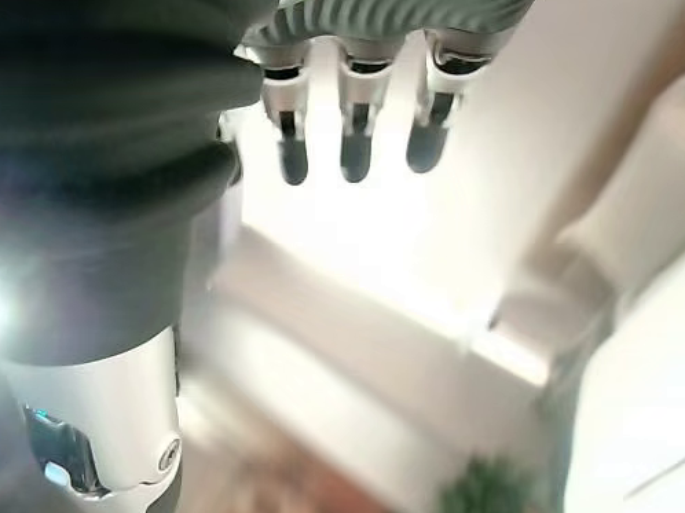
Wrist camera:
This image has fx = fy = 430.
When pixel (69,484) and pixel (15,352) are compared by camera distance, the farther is pixel (69,484).
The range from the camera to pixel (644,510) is 832 mm.
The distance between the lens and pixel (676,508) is 769 mm.
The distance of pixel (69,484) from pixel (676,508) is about 981 mm.
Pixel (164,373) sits 97 mm from the camera.
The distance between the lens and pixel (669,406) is 918 mm.
